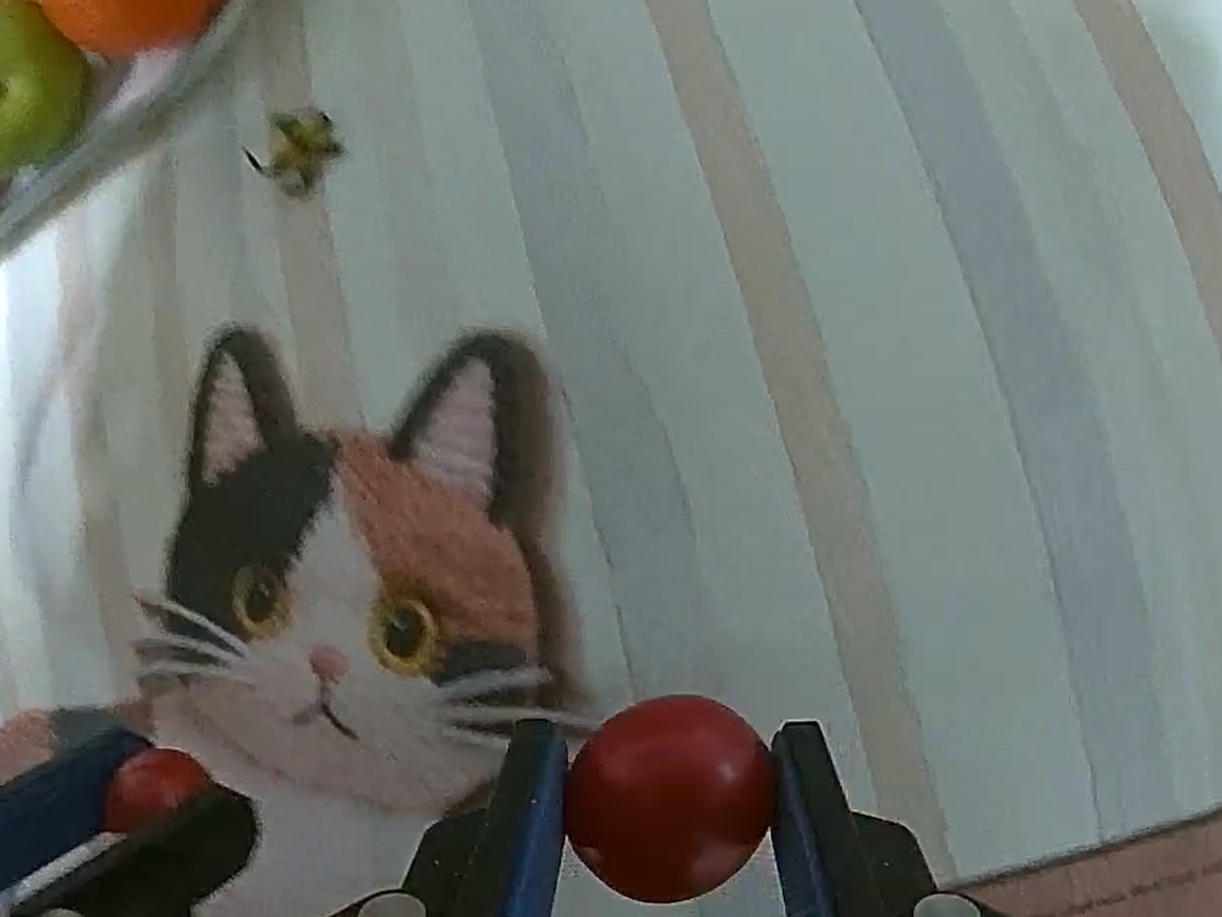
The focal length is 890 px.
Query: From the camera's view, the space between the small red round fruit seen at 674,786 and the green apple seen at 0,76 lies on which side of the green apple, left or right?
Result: Right
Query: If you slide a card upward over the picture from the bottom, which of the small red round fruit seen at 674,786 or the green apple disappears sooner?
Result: The small red round fruit
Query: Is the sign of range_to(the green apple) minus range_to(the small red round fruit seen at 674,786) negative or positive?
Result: Positive
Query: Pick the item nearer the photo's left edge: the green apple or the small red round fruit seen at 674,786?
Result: The green apple
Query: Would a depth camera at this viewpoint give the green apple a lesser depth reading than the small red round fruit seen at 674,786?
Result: No
